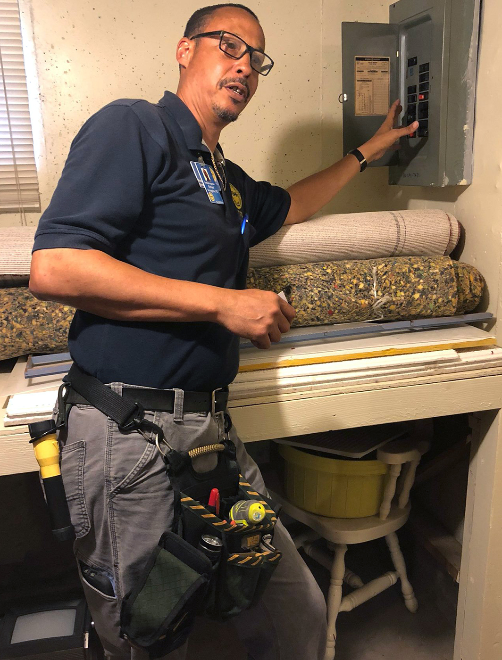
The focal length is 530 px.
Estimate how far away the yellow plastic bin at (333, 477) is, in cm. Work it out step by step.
Opposite edges: (284, 477), (383, 493)
Physical size ~ 29.4 cm
Size in the image = sqrt((383 - 284)**2 + (493 - 477)**2) = 100 px
Depth = focal length * physical size / size in the image = 530 * 29.4 / 100 = 155.8 cm
